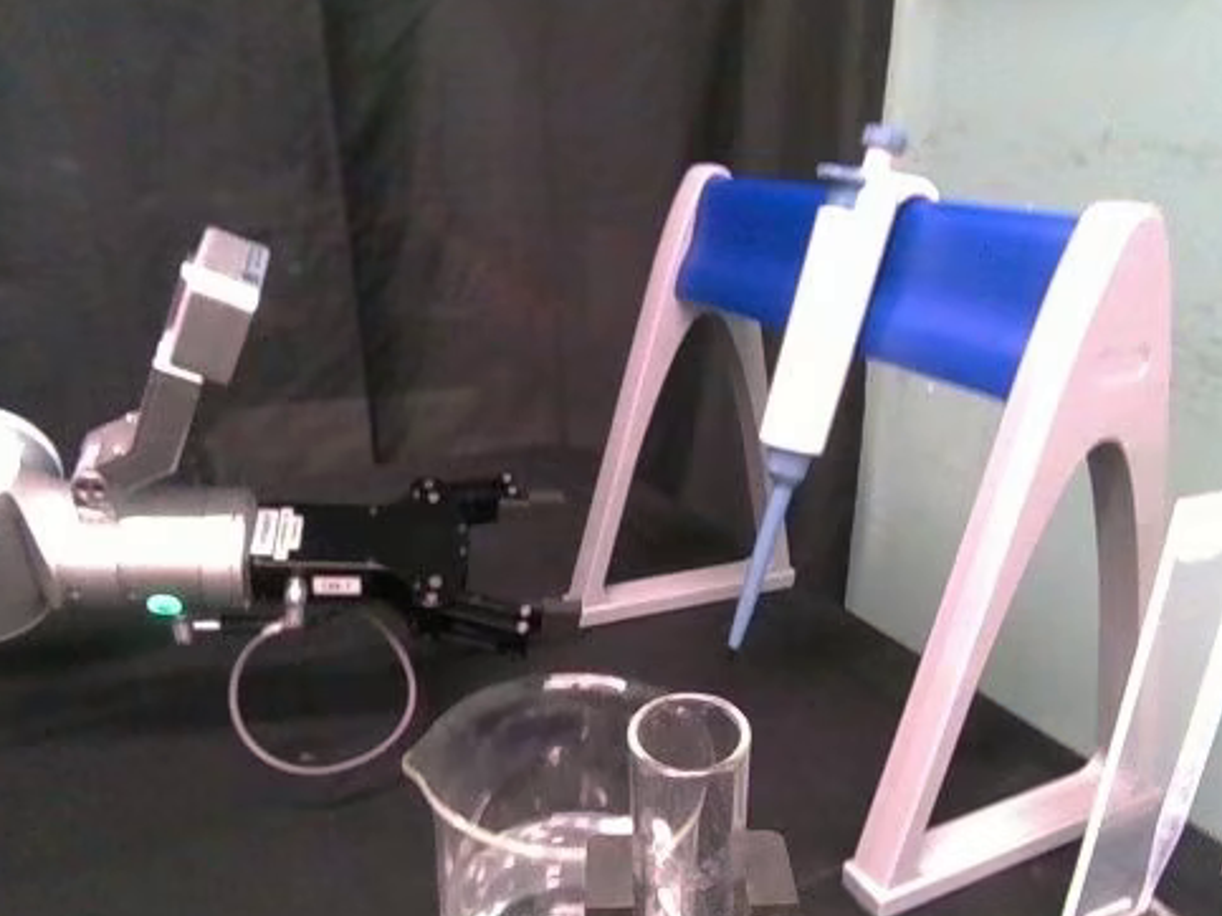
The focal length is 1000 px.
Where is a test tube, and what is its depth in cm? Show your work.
Location: (689, 735)
Edges: (636, 880), (742, 880)
Size in pixels = 742 - 636 = 106 px
Actual size ≈ 1.5 cm
Depth = focal length · actual size / size in pixels = 1000 · 1.5 / 106 = 14.2 cm
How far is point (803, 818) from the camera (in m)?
0.473
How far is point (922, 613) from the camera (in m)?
1.029
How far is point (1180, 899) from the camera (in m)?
0.422
